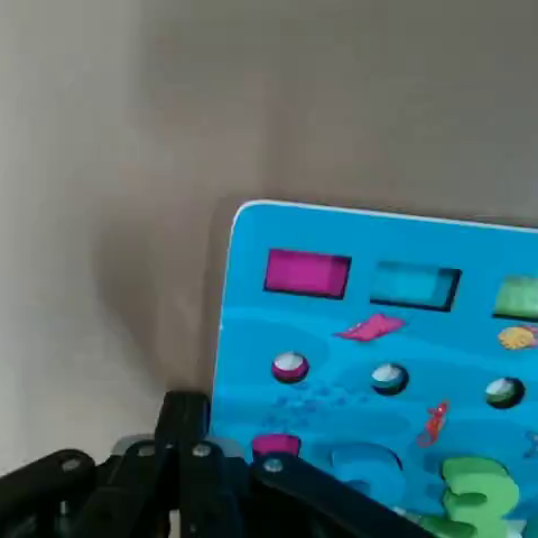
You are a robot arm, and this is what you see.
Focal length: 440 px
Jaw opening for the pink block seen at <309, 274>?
around 1.3 centimetres
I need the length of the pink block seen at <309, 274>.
around 2.5 centimetres
